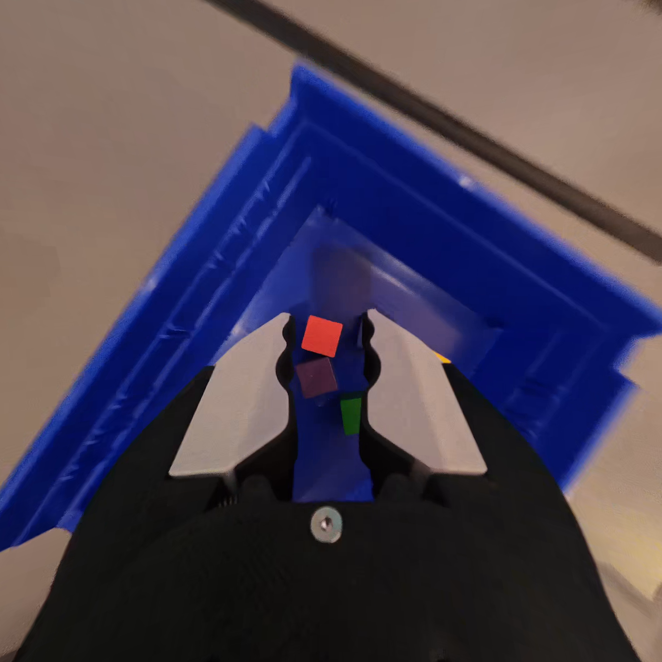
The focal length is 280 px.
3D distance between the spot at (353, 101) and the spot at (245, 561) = 16.6 cm
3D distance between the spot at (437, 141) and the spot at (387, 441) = 25.6 cm
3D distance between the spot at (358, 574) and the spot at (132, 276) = 26.3 cm
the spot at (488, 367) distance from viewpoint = 21.6 cm
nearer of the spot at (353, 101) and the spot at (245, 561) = The spot at (245, 561)
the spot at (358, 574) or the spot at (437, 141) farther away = The spot at (437, 141)
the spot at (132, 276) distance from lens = 22.8 cm
